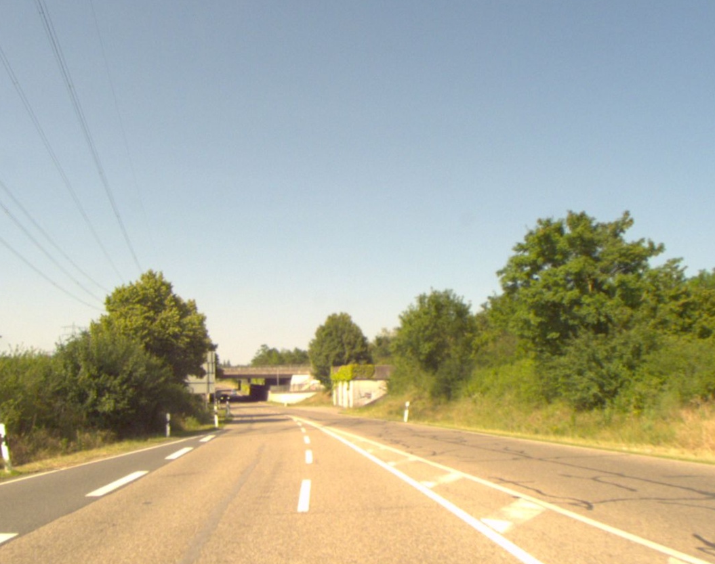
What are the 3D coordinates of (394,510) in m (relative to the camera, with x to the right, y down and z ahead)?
(0.51, 3.23, 8.37)

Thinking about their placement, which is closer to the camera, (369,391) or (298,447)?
(298,447)

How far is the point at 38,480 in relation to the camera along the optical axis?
482 inches

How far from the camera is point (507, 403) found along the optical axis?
1184 inches

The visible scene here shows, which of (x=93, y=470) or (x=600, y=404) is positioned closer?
(x=93, y=470)

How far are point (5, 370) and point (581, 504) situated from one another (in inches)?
721

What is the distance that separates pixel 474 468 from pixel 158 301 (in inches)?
946

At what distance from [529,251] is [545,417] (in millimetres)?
6717

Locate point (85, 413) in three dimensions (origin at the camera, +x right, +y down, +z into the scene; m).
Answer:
(-9.94, 4.71, 21.17)

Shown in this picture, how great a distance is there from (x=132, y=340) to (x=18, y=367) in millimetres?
6000

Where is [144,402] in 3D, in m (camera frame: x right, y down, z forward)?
(-8.25, 4.59, 22.66)

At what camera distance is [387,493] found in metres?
9.84

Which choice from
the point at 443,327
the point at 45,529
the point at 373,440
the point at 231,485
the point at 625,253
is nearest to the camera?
the point at 45,529

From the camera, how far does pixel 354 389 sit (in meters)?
61.1

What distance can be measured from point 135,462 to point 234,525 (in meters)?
9.10

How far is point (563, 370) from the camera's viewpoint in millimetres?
24480

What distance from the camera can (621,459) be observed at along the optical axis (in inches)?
560

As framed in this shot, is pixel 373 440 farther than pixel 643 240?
No

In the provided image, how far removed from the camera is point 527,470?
1246cm

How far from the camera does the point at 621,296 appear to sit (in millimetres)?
23945

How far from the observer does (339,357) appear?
74.2m

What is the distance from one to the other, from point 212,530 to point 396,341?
36160mm

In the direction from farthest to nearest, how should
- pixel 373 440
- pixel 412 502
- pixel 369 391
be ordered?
pixel 369 391 > pixel 373 440 > pixel 412 502
